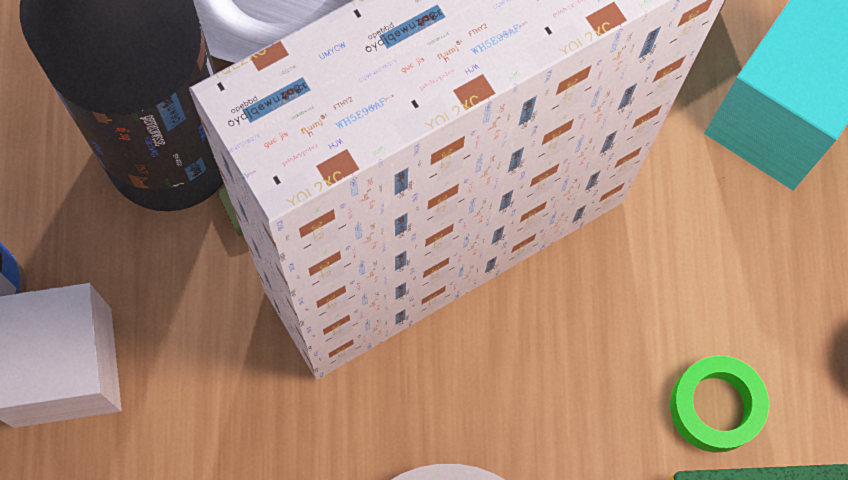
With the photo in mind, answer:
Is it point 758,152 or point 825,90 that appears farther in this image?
point 758,152

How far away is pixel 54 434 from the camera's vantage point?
763 mm

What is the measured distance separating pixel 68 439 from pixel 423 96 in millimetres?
359

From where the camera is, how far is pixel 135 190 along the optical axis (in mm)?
768

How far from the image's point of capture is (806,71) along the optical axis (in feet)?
2.417

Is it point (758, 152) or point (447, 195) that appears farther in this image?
point (758, 152)

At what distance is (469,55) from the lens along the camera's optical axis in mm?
507

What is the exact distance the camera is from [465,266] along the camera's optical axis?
724 mm

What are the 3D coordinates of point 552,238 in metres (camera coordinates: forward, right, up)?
(0.784, 0.071, 0.001)

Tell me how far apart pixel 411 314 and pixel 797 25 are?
25.4cm

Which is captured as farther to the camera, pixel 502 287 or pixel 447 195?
pixel 502 287

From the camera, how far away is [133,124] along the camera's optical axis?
66.8 centimetres

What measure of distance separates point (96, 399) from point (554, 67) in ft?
1.103

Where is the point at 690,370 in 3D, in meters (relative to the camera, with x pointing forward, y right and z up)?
(0.759, 0.143, -0.070)

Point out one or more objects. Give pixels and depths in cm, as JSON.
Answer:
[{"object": "block", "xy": [56, 356], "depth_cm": 71.6}]

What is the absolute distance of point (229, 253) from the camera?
79.2 cm

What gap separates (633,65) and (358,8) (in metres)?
0.121

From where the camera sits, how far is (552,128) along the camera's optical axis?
582mm
